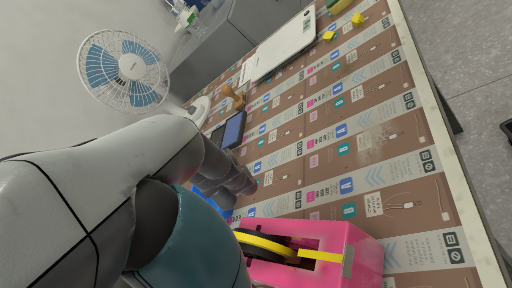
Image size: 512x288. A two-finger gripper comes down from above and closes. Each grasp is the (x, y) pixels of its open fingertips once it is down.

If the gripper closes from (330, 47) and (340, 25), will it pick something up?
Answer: No

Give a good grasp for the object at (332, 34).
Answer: [[317, 48], [342, 26]]

